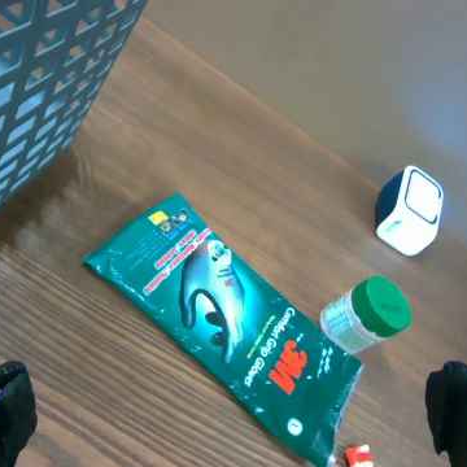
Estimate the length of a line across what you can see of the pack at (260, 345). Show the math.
Physical size ≈ 29.0 cm
Endpoints: (127, 224), (340, 418)
Size in pixels = √((340 − 127)² + (418 − 224)²) = 288 px
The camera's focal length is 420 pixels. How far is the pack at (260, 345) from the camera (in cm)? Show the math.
Distance = focal length × physical size / size in pixels = 420 × 29.0 / 288 = 42.3 cm
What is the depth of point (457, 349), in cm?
62.6
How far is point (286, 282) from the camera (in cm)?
51.5
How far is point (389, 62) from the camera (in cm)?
65.7
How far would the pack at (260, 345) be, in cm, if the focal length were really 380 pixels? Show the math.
Distance = focal length × physical size / size in pixels = 380 × 29.0 / 288 = 38.3 cm
